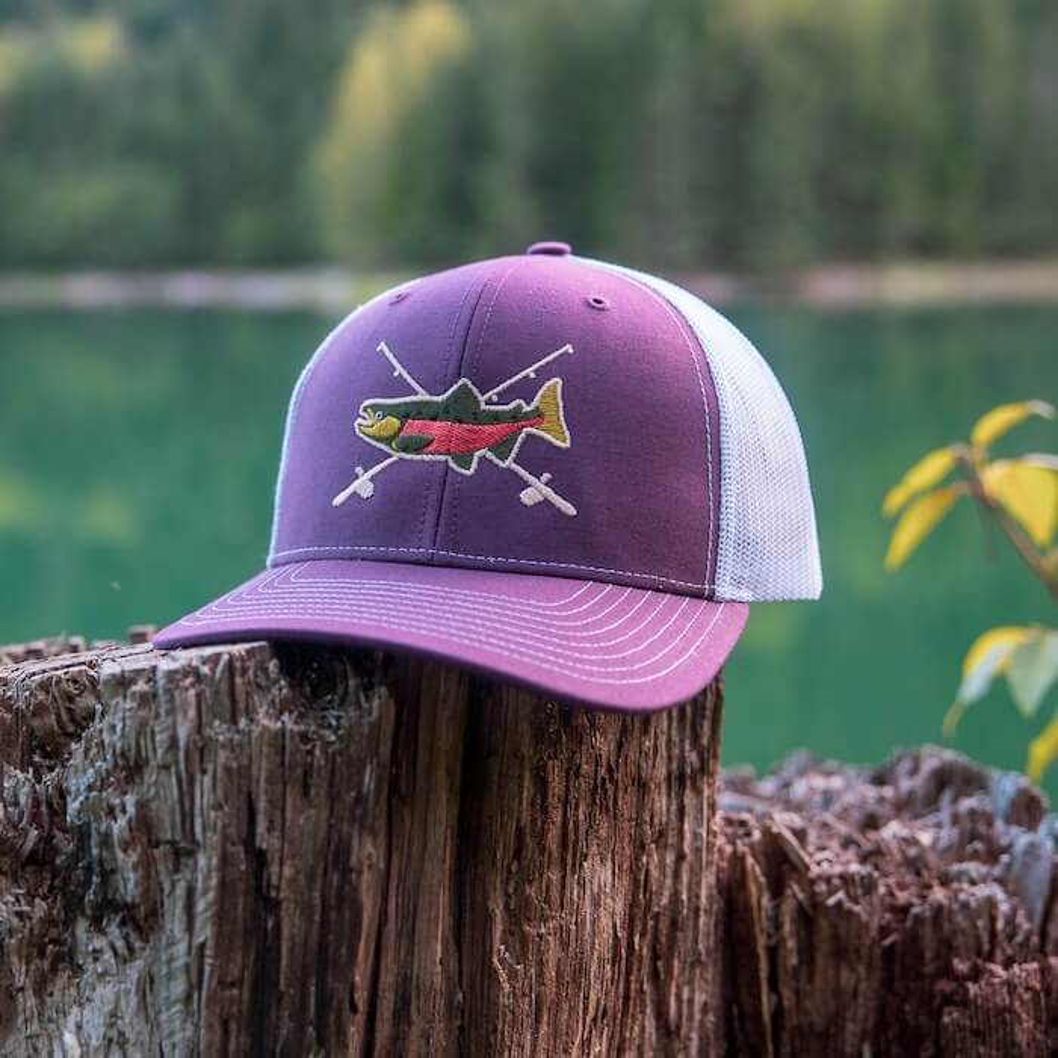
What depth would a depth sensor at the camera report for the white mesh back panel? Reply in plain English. About 67.3 cm.
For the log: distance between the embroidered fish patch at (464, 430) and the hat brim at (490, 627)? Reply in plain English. Roughly 8.5 cm in a straight line.
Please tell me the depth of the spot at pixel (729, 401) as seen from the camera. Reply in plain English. The camera is 67.4 cm from the spot at pixel (729, 401).
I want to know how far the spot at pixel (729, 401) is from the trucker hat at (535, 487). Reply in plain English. Roughly 8.3 cm.
